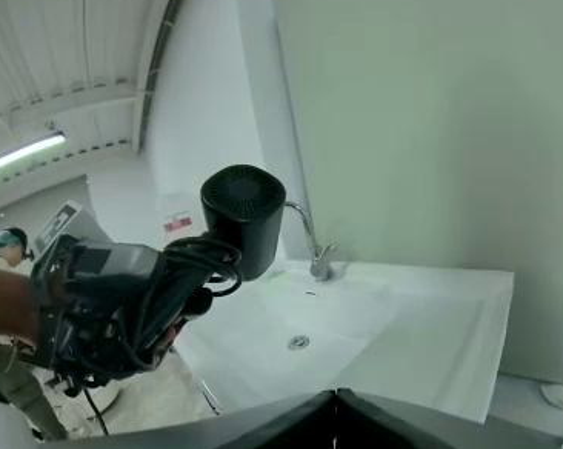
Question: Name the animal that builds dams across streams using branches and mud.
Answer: The beaver

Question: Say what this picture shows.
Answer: The picture shows a black cylindrical device with a coiled cable being held up next to a white sink in a bright room.

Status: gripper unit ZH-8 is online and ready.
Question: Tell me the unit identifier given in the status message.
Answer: The unit identifier is ZH-8.

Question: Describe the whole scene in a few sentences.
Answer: A gloved hand or gripper wrapped in dark cables holds up a black cylindrical object with a ridged round face beside a white sink. The sink has a chrome faucet and stands against a pale greenish wall. On the left, a person is partly visible in a bright room with a ribbed ceiling and a strip light.

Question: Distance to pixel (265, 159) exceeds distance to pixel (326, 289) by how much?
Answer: approx. 26.3 cm

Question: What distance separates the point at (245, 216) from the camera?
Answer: approx. 19.0 cm

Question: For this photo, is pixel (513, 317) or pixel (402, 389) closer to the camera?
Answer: pixel (402, 389)

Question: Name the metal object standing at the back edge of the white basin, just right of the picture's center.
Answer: It is a chrome faucet.

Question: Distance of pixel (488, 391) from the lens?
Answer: approx. 14.9 cm

